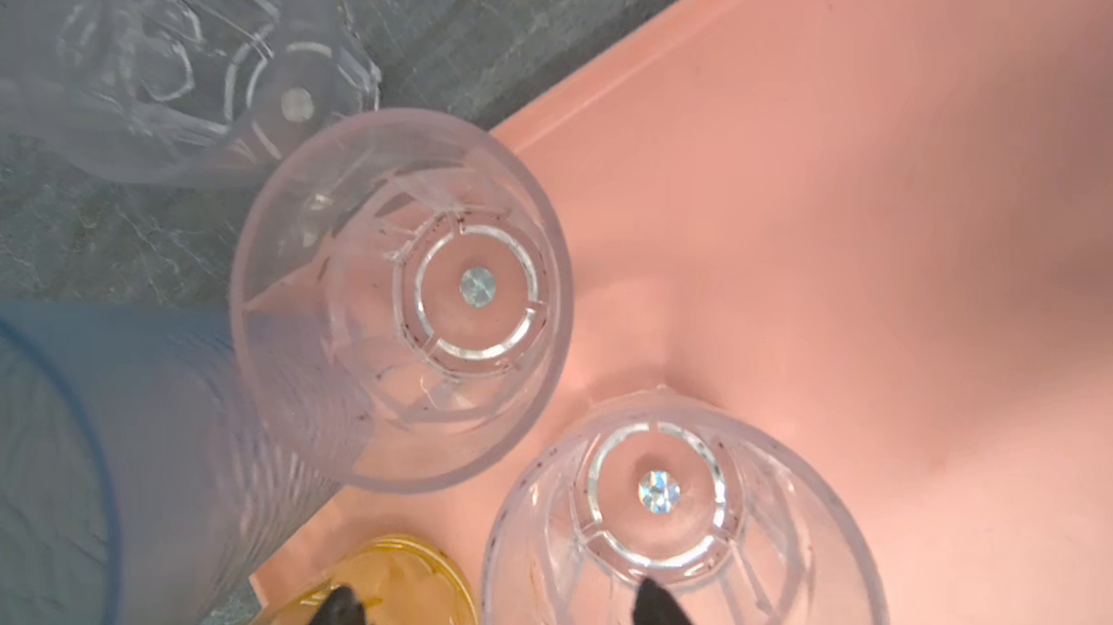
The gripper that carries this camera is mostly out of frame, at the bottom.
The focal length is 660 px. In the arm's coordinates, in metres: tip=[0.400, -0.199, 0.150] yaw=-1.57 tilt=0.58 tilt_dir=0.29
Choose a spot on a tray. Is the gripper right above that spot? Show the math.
Tray: pixel (1000, 192)
Spot straight below the gripper: (570, 429)
Gap right in the picture ≈ 0.140 m
Gap up in the picture ≈ 0.074 m
Picture right, in the arm's axes = (cos(yaw), sin(yaw)) = (cos(-1.57), sin(-1.57)) = (0.001, -1.000)
Picture up, in the arm's axes = (-sin(yaw), cos(yaw)) = (1.000, 0.001)
Move = gap right × picture right + gap up × picture up = 0.140 × (0.001, -1.000) + 0.074 × (1.000, 0.001) = (0.074, -0.140) m
New position = tip + move = (0.400, -0.199) + (0.074, -0.140) = (0.474, -0.339) m
Length of the move = √(0.074² + (-0.140)²) = 0.158 m
Lined up (within 0.02 m)? 0.158 ≥ 0.02, so no
